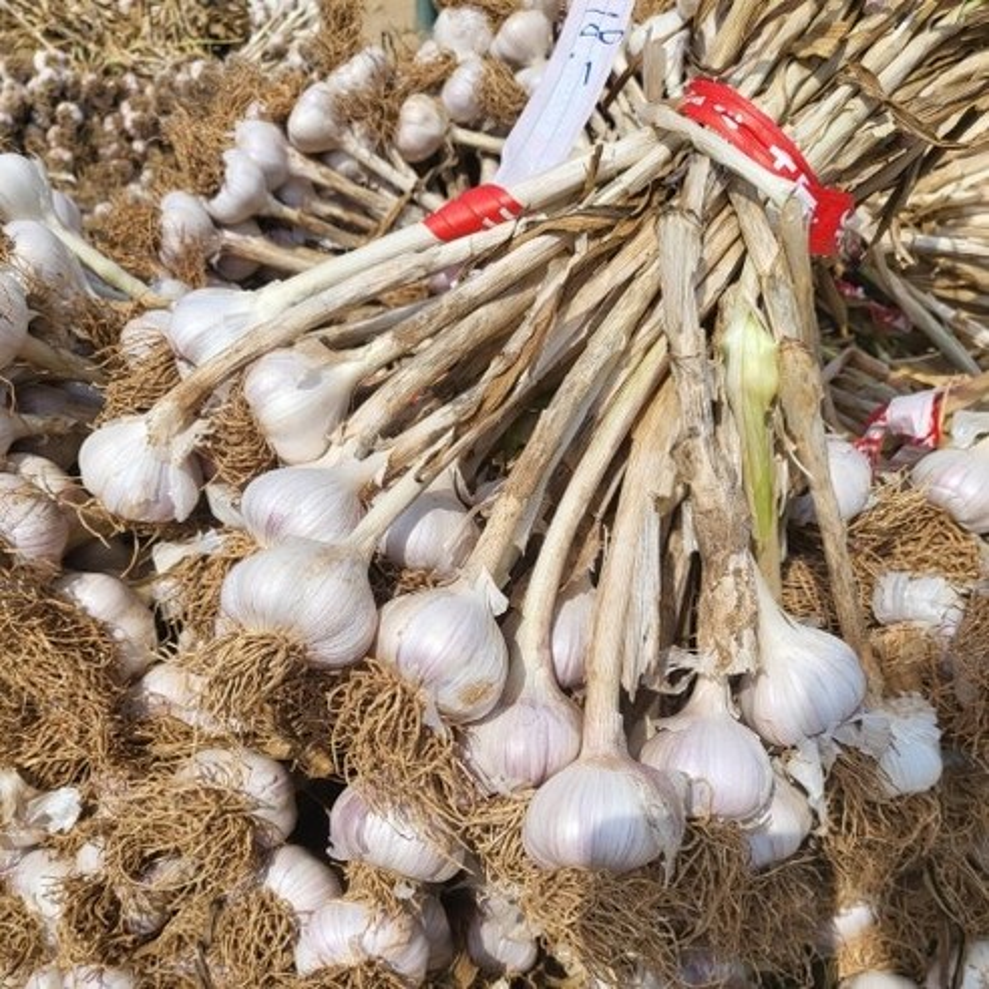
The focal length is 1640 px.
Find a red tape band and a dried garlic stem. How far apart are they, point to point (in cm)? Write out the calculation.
Red tape band: pixel (770, 155), depth: about 68.0 cm
Dried garlic stem: pixel (706, 453), depth: about 62.8 cm
Difference in the image plane: about 12.9 cm
Depth difference = 68.0 - 62.8 = 5.2 cm
Distance = sqrt(difference in the image plane^2 + depth difference^2) = sqrt(12.9^2 + 5.2^2) = 13.9 cm
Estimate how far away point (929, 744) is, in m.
0.648
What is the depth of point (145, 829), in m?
0.617
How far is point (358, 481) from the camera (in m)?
0.627
